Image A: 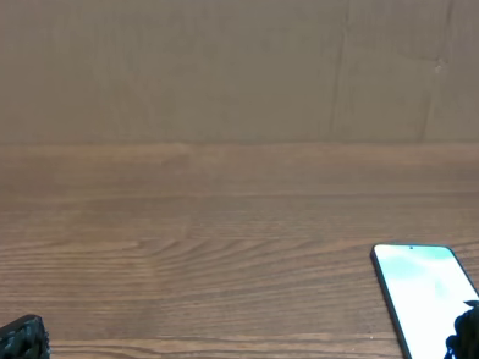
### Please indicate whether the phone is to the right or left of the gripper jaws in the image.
Right.

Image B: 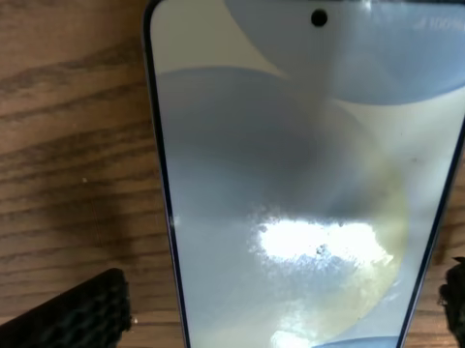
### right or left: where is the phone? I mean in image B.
Right.

